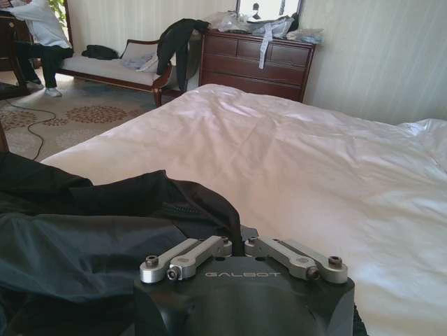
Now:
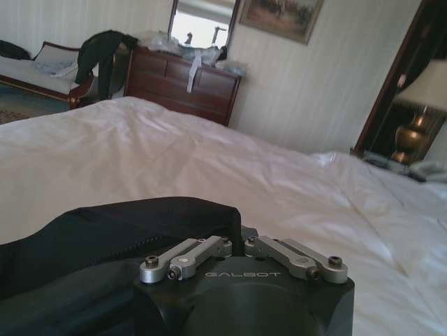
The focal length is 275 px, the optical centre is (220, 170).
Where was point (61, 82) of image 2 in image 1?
[145, 75]
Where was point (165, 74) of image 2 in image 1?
[236, 54]
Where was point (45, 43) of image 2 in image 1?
[128, 40]
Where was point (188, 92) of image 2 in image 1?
[261, 68]
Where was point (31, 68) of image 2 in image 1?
[120, 66]
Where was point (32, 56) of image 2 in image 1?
[119, 54]
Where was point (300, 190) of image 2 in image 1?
[388, 165]
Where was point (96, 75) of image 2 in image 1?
[174, 65]
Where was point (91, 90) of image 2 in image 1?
[170, 79]
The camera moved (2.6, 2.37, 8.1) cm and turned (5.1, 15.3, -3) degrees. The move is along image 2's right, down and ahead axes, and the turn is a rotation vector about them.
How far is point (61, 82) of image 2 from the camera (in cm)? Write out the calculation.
In image 1: (145, 75)
Lens distortion: small
Without the rotation = (145, 75) rotated by (-5.1, -15.3, 3) degrees = (67, 86)
Disparity in x = 67 - 61 = 6 px, too small to triangulate
Estimated depth ≈ 265.0 cm
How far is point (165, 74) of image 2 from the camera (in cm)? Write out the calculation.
In image 1: (236, 54)
Lens distortion: small
Without the rotation = (236, 54) rotated by (-5.1, -15.3, 3) degrees = (168, 79)
Disparity in y = 79 - 74 = 5 px, too small to triangulate
Estimated depth ≈ 281.7 cm
